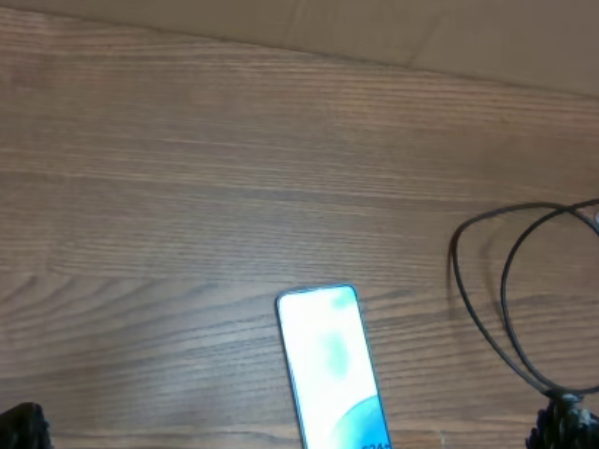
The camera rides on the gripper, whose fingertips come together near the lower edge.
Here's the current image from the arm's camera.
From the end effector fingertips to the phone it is 12.6 inches.
